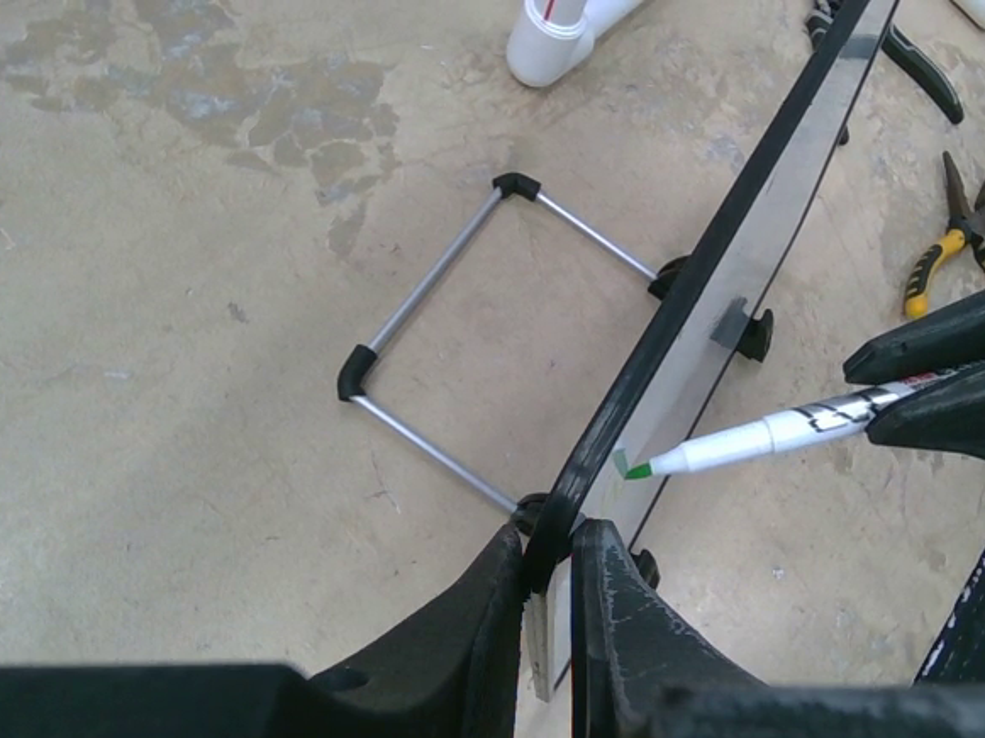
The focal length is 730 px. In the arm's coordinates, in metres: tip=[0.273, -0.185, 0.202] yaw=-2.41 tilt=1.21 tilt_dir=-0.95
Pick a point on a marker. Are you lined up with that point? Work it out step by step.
Marker: pixel (829, 419)
Going straight down, the gripper lands at: (560, 533)
Gap right in the image ≈ 0.062 m
Gap up in the image ≈ 0.029 m
Image right, in the arm's axes = (cos(yaw), sin(yaw)) = (cos(-2.41), sin(-2.41)) = (-0.744, -0.668)
Image up, in the arm's axes = (-sin(yaw), cos(yaw)) = (0.668, -0.744)
Move = gap right × image right + gap up × image up = 0.062 × (-0.744, -0.668) + 0.029 × (0.668, -0.744) = (-0.027, -0.063) m
Target = tip + move = (0.273, -0.185) + (-0.027, -0.063) = (0.246, -0.248) m
Distance to move = √((-0.027)² + (-0.063)²) = 0.069 m
Lined up (within 0.02 m)? 0.069 ≥ 0.02, so no
